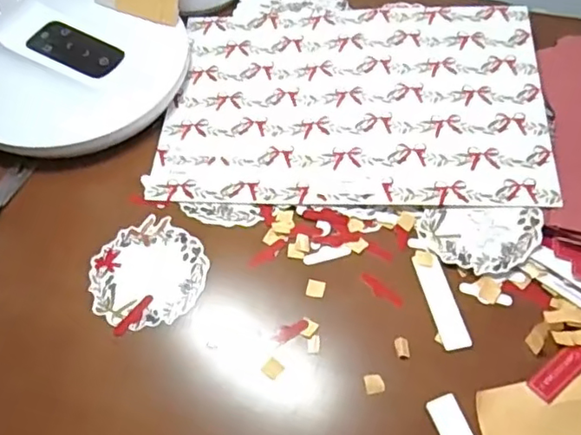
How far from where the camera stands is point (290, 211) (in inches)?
14.52

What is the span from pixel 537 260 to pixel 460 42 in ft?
0.561

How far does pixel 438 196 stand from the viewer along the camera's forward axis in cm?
35.9

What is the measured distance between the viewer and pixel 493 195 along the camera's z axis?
35.7 centimetres

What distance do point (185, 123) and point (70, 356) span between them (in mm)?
173

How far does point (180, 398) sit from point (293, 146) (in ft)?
0.574

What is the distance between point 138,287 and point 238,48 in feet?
0.667

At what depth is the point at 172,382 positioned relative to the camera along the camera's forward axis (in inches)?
12.33

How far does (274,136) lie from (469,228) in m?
0.141

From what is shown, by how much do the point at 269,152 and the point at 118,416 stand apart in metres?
0.186

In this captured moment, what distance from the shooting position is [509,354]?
316 mm

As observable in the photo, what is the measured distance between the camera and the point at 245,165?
38.7 centimetres

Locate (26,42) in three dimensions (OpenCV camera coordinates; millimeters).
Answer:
(-185, -123, 411)

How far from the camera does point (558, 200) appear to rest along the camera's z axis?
0.350 m

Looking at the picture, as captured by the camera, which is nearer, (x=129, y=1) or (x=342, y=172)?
(x=342, y=172)

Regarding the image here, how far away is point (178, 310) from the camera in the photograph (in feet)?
1.100

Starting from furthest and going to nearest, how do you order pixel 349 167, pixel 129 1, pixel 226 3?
1. pixel 226 3
2. pixel 129 1
3. pixel 349 167

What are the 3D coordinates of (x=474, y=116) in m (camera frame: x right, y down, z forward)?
(0.122, -0.067, 0.387)

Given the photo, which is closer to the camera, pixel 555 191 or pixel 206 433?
pixel 206 433

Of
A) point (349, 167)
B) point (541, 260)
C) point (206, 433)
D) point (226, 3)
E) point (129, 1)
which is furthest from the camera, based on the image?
point (226, 3)

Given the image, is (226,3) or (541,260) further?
(226,3)

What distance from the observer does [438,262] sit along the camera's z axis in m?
0.348

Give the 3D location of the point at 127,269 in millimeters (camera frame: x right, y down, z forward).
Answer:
(-98, 31, 351)
